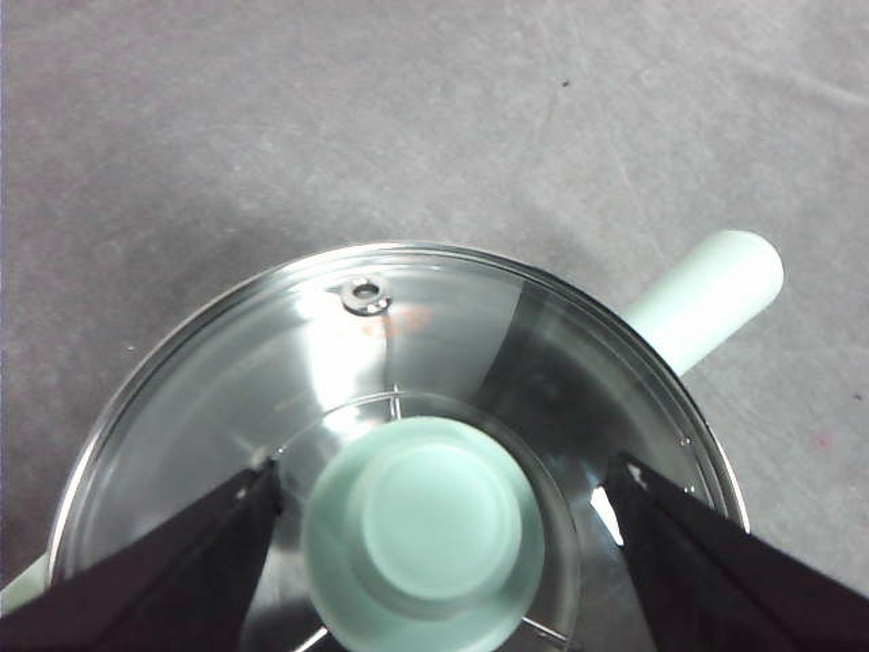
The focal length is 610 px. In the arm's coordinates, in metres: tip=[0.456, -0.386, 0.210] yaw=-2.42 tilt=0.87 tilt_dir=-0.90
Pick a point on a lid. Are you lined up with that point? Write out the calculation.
Lid: at (345, 342)
Where the gripper would land if it went straight down: (449, 474)
Error right in the picture ≈ -0.027 m
Error up in the picture ≈ 0.051 m
Picture right, in the arm's axes = (cos(yaw), sin(yaw)) = (cos(-2.42), sin(-2.42)) = (-0.751, -0.661)
Picture up, in the arm's axes = (-sin(yaw), cos(yaw)) = (0.661, -0.751)
Move = error right · picture right + error up · picture up = -0.027 · (-0.751, -0.661) + 0.051 · (0.661, -0.751) = (0.054, -0.020) m
Target = tip + move = (0.456, -0.386) + (0.054, -0.020) = (0.510, -0.406) m
Length of the move = √(0.054² + (-0.020)²) = 0.058 m
Lined up (within 0.02 m)? 0.058 ≥ 0.02, so no
